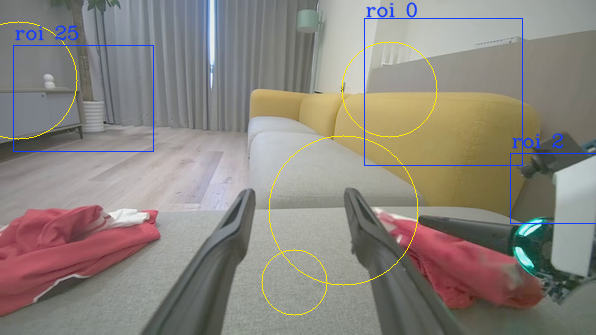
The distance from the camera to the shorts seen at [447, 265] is twenty-five centimetres.
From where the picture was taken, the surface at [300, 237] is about thirty-six centimetres away.
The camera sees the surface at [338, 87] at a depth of two hundred forty-nine centimetres.
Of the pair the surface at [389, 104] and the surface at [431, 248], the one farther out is the surface at [389, 104].
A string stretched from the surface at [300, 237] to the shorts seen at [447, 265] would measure twenty centimetres.
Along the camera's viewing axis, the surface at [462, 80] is one hundred three centimetres out.
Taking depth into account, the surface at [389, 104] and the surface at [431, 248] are ninety-seven centimetres apart.
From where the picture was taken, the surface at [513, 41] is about eighty-eight centimetres away.
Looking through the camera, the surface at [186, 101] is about three hundred thirty-seven centimetres away.
